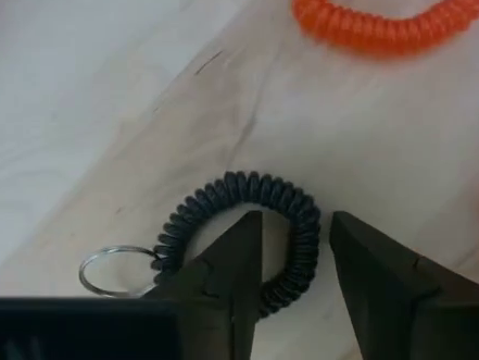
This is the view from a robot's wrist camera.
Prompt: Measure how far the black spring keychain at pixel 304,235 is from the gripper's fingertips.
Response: Estimated at 1.2cm.

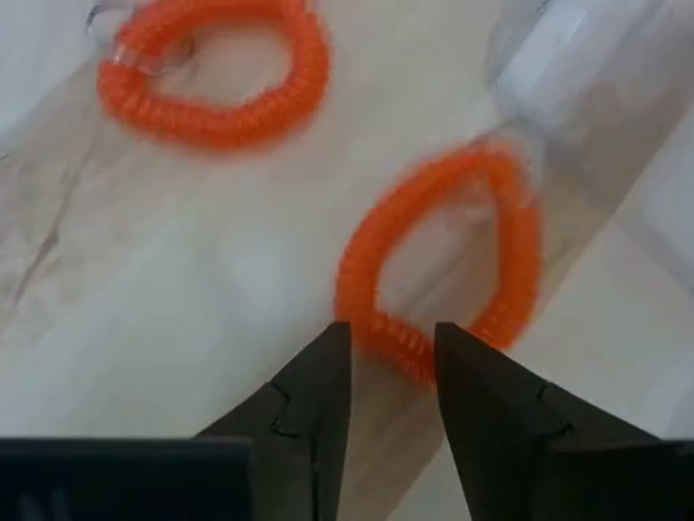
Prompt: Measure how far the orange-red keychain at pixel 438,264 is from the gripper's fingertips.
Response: Estimated at 2.2cm.

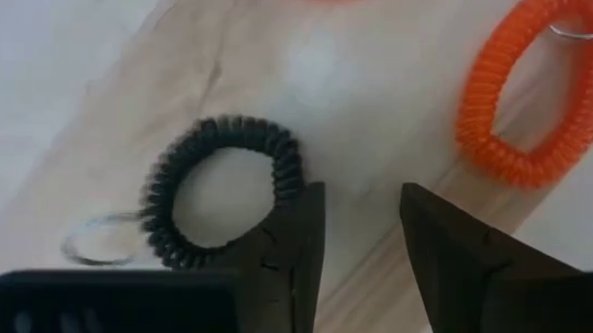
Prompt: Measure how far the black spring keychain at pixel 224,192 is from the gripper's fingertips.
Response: Estimated at 4.5cm.

